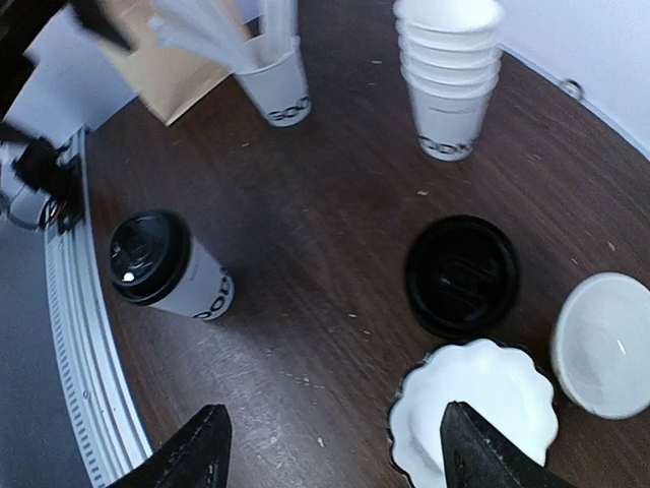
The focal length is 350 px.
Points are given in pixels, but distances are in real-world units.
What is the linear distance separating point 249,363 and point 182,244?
0.141m

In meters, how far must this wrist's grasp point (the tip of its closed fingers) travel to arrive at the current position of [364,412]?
0.217

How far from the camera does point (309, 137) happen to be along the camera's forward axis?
0.436 meters

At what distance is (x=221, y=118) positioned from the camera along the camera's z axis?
49.8cm

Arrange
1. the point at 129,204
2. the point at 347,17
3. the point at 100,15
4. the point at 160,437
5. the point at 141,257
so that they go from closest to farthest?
the point at 100,15
the point at 141,257
the point at 160,437
the point at 129,204
the point at 347,17

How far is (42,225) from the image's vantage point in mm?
519

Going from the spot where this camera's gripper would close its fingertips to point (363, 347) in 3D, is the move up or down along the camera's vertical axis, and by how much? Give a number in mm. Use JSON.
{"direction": "down", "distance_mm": 44}

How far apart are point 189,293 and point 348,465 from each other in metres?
0.208

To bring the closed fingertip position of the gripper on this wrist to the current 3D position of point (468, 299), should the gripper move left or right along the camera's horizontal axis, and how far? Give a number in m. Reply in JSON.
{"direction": "right", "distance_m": 0.103}

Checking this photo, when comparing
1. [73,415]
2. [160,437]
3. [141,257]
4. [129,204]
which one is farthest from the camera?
[129,204]

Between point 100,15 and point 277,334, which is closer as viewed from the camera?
point 100,15

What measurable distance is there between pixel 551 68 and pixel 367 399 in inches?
20.78

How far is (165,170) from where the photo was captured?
479 mm

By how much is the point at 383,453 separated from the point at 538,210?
0.290 metres

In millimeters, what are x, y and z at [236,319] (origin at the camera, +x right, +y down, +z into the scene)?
(-99, 83, 350)

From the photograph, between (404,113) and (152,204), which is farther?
(152,204)

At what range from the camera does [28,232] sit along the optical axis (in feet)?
1.724

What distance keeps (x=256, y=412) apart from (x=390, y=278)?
187 millimetres

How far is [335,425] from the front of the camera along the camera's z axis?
0.283m

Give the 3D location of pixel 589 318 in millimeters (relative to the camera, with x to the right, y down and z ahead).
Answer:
(230, 68, 240)

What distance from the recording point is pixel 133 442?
1.013 feet

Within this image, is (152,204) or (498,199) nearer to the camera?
(498,199)

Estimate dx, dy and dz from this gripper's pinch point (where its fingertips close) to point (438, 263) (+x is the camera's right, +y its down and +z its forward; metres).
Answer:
(0.080, -0.038, 0.159)

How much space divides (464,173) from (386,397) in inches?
9.88

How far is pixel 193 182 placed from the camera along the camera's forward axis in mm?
451

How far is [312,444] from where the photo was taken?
0.280 meters

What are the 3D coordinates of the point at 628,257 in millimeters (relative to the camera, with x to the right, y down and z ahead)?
(323, 18, 276)
